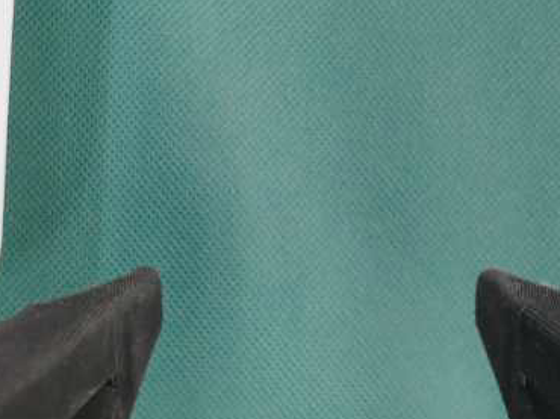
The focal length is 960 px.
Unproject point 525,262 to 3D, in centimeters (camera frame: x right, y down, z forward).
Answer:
(5.7, 1.2, 22.4)

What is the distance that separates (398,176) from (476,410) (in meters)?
0.058

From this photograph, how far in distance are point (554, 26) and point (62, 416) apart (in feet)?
0.510

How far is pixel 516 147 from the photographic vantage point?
0.224 meters

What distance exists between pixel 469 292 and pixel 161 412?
0.076 meters

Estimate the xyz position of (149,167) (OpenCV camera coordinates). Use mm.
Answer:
(-30, -10, 220)

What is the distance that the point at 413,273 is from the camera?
223 mm

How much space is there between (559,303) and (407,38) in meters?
0.101

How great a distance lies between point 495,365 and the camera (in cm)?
15.8

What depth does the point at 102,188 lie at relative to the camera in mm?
219

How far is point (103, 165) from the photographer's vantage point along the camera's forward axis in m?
0.219

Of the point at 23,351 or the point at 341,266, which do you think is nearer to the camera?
the point at 23,351

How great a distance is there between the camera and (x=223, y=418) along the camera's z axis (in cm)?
21.9

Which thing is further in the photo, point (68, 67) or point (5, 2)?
point (68, 67)

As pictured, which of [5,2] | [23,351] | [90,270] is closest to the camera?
[23,351]

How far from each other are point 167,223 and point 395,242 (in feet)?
0.173

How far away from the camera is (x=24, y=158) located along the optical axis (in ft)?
0.716

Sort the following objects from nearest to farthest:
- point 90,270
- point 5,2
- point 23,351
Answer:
point 23,351
point 5,2
point 90,270

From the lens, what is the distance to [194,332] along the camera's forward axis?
219mm

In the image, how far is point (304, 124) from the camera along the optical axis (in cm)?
22.2

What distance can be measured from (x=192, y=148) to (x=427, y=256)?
59mm

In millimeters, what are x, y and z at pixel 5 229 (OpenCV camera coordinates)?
(-62, 4, 218)
